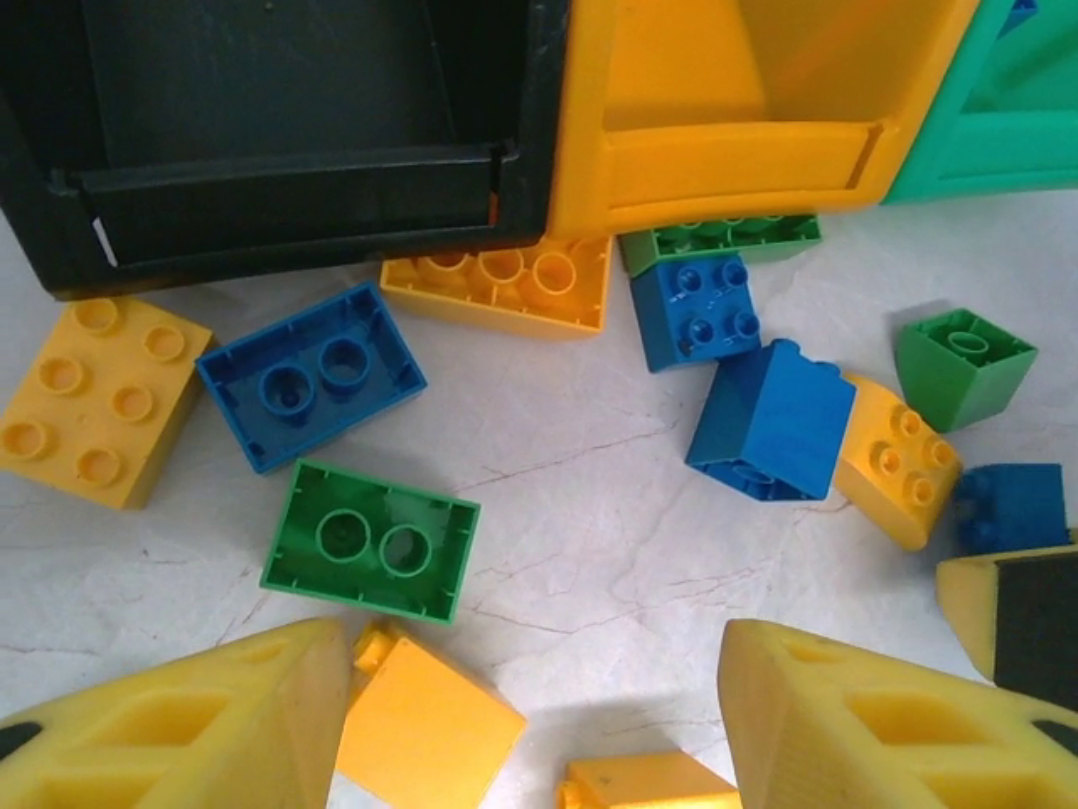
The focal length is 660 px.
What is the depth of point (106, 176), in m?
0.14
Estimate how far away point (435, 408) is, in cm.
19.7
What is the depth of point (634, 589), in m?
0.21
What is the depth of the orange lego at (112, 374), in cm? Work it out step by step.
Real span ≈ 4.7 cm
Edges: (64, 490), (143, 304)
Span in pixels = √((143 - 64)² + (490 - 304)²) = 202 px
Depth = focal length · real span / span in pixels = 660 · 4.7 / 202 = 15.4 cm
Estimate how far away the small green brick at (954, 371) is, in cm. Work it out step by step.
Real span ≈ 4.4 cm
Edges: (899, 340), (1008, 401)
Span in pixels = √((1008 - 899)² + (401 - 340)²) = 125 px
Depth = focal length · real span / span in pixels = 660 · 4.4 / 125 = 23.2 cm
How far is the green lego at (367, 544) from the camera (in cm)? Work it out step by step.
Real span ≈ 4.8 cm
Edges: (281, 523), (464, 569)
Span in pixels = √((464 - 281)² + (569 - 523)²) = 189 px
Depth = focal length · real span / span in pixels = 660 · 4.8 / 189 = 16.8 cm
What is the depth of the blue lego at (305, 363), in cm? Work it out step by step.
Real span ≈ 3.1 cm
Edges: (283, 321), (341, 430)
Span in pixels = √((341 - 283)² + (430 - 321)²) = 123 px
Depth = focal length · real span / span in pixels = 660 · 3.1 / 123 = 16.6 cm
